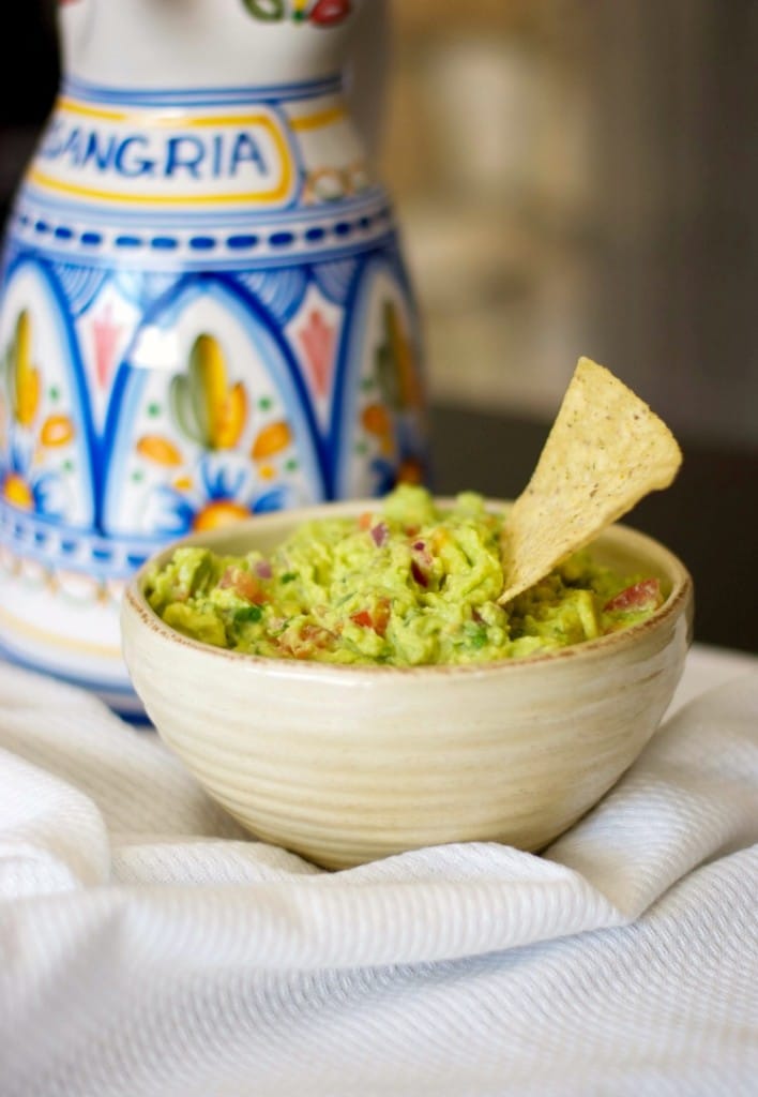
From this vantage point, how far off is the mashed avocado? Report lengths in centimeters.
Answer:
about 57.3 centimeters
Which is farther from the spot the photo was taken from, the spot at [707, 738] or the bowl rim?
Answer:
the spot at [707, 738]
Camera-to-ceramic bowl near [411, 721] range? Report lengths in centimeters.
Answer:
about 54.3 centimeters
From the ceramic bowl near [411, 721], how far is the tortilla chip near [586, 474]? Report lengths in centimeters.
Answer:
about 8.7 centimeters
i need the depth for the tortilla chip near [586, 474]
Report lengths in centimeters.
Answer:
about 59.0 centimeters
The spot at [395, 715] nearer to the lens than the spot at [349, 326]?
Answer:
yep
